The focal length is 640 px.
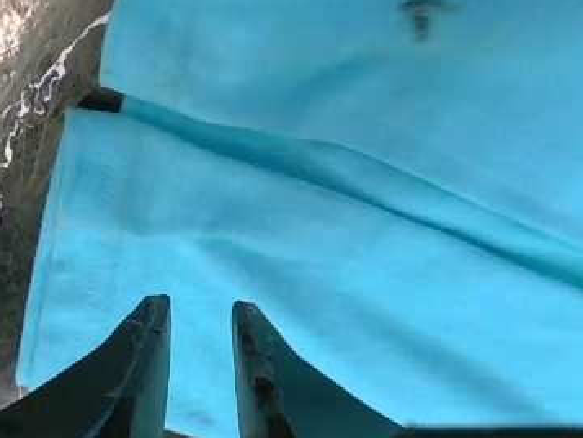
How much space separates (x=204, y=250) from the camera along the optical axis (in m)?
0.18

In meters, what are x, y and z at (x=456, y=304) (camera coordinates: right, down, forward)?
(0.048, 0.025, 0.193)

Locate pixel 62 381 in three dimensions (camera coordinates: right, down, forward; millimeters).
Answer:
(-34, 24, 90)

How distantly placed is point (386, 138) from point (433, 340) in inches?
2.61

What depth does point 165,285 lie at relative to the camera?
180 mm

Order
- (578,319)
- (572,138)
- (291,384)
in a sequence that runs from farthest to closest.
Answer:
(578,319) > (572,138) > (291,384)

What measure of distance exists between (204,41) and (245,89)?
0.02 metres

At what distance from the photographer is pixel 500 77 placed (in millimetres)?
167

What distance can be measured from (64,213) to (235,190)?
47 mm

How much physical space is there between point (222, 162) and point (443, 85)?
0.06 metres

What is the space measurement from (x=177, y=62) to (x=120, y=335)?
0.07 metres

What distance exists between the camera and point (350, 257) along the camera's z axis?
18.5cm

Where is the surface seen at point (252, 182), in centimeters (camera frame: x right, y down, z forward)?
(-1.1, -1.0, 17.2)

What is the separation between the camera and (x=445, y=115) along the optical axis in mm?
170

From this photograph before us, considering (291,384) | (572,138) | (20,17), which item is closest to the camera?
(291,384)

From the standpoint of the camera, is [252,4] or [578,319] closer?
[252,4]

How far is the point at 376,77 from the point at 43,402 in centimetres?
11.7

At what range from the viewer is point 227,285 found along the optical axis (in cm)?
18.2

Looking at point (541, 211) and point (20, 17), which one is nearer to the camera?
point (20, 17)

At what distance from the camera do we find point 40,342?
18.1 cm

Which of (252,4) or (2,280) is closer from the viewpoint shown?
(252,4)

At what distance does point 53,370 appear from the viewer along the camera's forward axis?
0.618ft

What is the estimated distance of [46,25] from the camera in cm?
15.5
